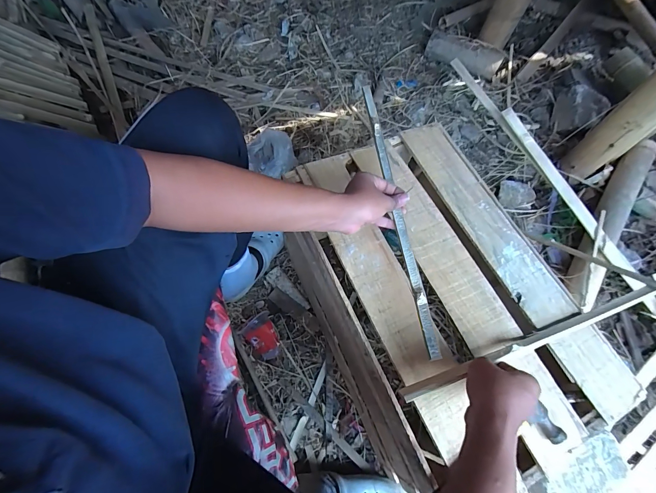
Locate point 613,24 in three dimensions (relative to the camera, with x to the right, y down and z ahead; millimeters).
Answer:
(1044, -814, 1185)

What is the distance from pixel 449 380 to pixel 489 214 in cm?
32.0

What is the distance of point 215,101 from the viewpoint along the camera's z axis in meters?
0.443

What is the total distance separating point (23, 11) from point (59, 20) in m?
0.090

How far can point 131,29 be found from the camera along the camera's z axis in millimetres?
1051

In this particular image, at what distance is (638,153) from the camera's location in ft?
3.080

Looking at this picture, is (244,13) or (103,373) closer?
(103,373)

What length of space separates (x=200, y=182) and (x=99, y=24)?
3.672ft

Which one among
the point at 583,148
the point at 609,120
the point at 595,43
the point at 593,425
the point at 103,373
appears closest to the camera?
the point at 103,373

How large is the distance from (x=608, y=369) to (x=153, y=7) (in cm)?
160.0

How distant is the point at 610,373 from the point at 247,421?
0.580 metres

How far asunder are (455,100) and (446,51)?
18.2 cm

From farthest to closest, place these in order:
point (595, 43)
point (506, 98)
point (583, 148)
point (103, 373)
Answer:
point (595, 43) > point (506, 98) > point (583, 148) > point (103, 373)

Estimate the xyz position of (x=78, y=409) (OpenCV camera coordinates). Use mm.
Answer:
(-191, 124, 242)

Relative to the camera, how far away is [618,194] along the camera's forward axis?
0.914m

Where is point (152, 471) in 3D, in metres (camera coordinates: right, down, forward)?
(-0.158, 0.202, 0.288)

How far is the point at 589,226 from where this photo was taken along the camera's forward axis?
0.856 metres

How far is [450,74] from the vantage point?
1126mm

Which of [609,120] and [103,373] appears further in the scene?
[609,120]

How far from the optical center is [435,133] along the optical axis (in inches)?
26.55

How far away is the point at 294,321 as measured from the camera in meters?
0.822

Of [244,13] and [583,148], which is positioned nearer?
[583,148]

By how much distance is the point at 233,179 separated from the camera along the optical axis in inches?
14.75
